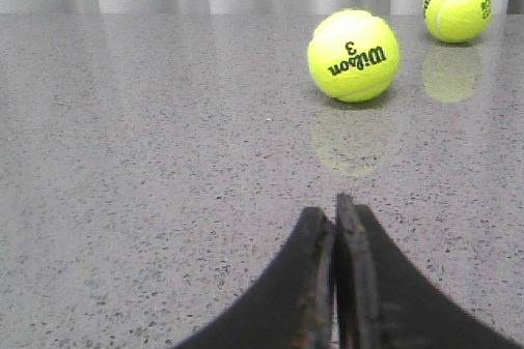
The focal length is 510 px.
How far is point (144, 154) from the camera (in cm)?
31.3
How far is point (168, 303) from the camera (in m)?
0.203
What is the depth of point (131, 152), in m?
0.316
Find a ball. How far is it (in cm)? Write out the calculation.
Location: (354, 56)
Opposite edges: (332, 97), (373, 15)
Span in pixels = √((373 − 332)² + (97 − 15)²) = 92 px
Real span ≈ 6.5 cm
Depth = focal length × real span ÷ span in pixels = 510 × 6.5 ÷ 92 = 36.0 cm
